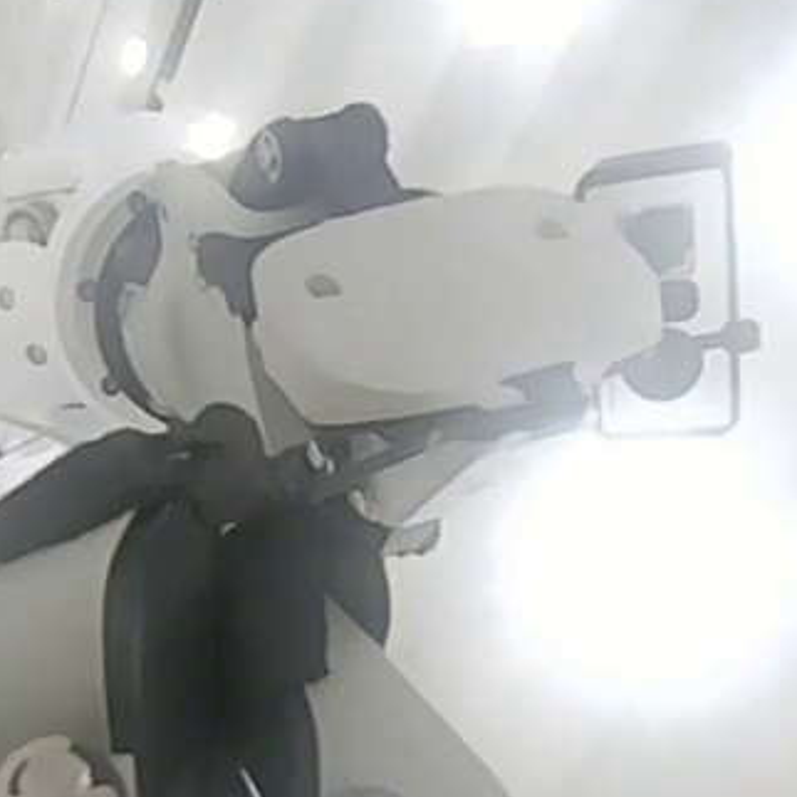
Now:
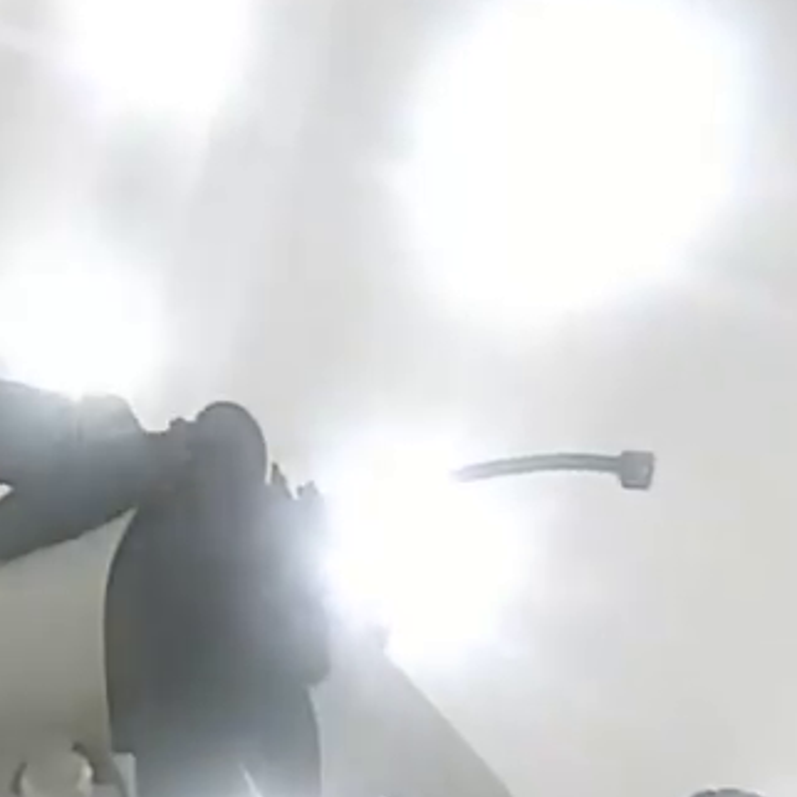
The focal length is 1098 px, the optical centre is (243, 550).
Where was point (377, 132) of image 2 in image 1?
[734, 99]
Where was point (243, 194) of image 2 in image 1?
[571, 146]
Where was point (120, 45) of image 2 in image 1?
out of view
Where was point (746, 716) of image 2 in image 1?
out of view
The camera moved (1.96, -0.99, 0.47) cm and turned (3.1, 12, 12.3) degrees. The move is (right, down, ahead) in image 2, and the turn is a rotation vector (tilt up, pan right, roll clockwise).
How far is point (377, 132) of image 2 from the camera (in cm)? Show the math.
Match in image 1: (734, 99)
Lens distortion: small
Without the rotation = (734, 99) rotated by (-3.1, -12, -12.3) degrees = (382, 128)
Shift in x = 382 - 377 = 5 px, too small to triangulate
Estimated depth ≈ 469.2 cm
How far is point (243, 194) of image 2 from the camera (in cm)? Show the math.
Match in image 1: (571, 146)
Lens distortion: small
Without the rotation = (571, 146) rotated by (-3.1, -12, -12.3) degrees = (248, 190)
Shift in x = 248 - 243 = 5 px, too small to triangulate
Estimated depth ≈ 500.2 cm
